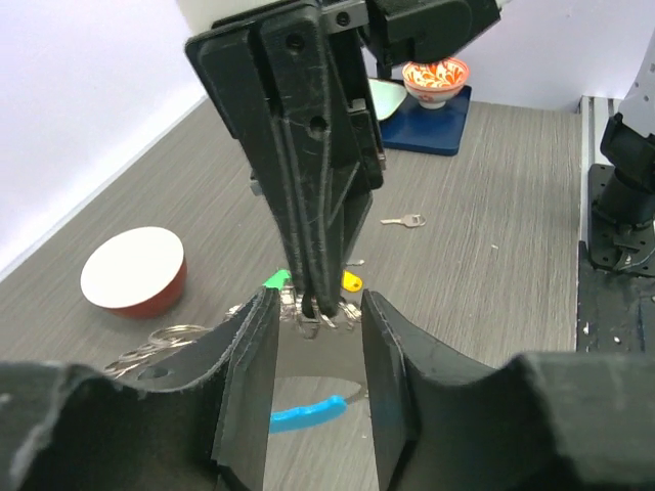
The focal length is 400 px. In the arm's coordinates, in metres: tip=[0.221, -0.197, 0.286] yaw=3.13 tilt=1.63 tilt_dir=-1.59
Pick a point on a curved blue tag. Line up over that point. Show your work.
Curved blue tag: at (305, 416)
Going straight down, the gripper lands at: (360, 480)
Offset right in the image ≈ -0.026 m
Offset up in the image ≈ 0.007 m
Image right, in the arm's axes = (cos(yaw), sin(yaw)) = (cos(3.13), sin(3.13)) = (-1.000, 0.012)
Image up, in the arm's axes = (-sin(yaw), cos(yaw)) = (-0.012, -1.000)
Move = offset right × image right + offset up × image up = -0.026 × (-1.000, 0.012) + 0.007 × (-0.012, -1.000) = (0.026, -0.007) m
New position = tip + move = (0.221, -0.197) + (0.026, -0.007) = (0.247, -0.204) m
Distance to move = √(0.026² + (-0.007)²) = 0.027 m
Lined up to begin with (within 0.02 m)? 0.027 ≥ 0.02, so no
